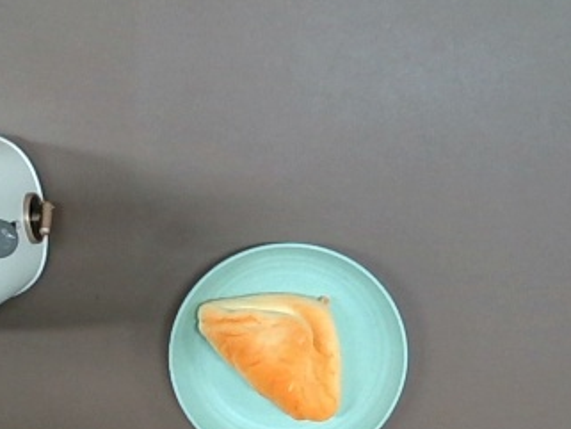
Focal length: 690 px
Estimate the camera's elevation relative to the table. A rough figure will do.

568 millimeters

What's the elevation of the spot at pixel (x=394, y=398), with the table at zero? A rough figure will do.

17 millimeters

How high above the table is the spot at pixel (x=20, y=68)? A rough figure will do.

0 millimeters

